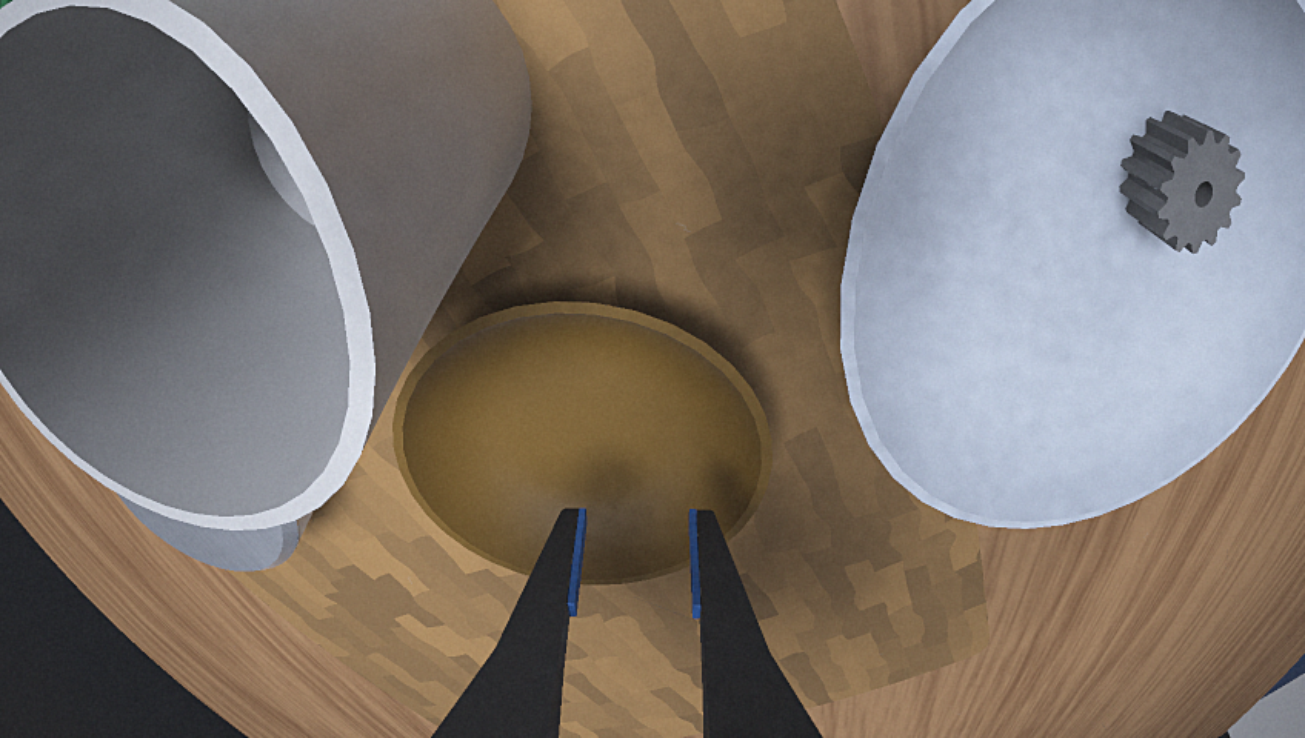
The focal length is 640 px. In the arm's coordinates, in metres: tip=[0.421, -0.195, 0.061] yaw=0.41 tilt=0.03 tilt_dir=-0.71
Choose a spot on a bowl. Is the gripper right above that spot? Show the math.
Bowl: at (580, 437)
Where the gripper would land: (639, 423)
Error right in the picture ≈ -0.018 m
Error up in the picture ≈ -0.005 m
Picture right, in the arm's axes = (cos(yaw), sin(yaw)) = (cos(0.41), sin(0.41)) = (0.917, 0.399)
Picture up, in the arm's axes = (-sin(yaw), cos(yaw)) = (-0.399, 0.917)
Move = error right * picture right + error up * picture up = -0.018 * (0.917, 0.399) + (-0.005) * (-0.399, 0.917) = (-0.015, -0.012) m
New position = tip + move = (0.421, -0.195) + (-0.015, -0.012) = (0.406, -0.207) m
Length of the move = sqrt((-0.015)^2 + (-0.012)^2) = 0.019 m
Lined up (within 0.02 m)? 0.019 < 0.02, so yes
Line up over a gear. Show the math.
Gear: at (1176, 177)
Where the gripper would land: (639, 423)
Error right in the picture ≈ 0.138 m
Error up in the picture ≈ 0.093 m
Picture right, in the arm's axes = (cos(yaw), sin(yaw)) = (cos(0.41), sin(0.41)) = (0.917, 0.399)
Picture up, in the arm's axes = (-sin(yaw), cos(yaw)) = (-0.399, 0.917)
Move = error right * picture right + error up * picture up = 0.138 * (0.917, 0.399) + 0.093 * (-0.399, 0.917) = (0.089, 0.140) m
New position = tip + move = (0.421, -0.195) + (0.089, 0.140) = (0.510, -0.055) m
Length of the move = sqrt(0.089^2 + 0.140^2) = 0.166 m
Lined up already (within 0.02 m)? 0.166 >= 0.02, so no
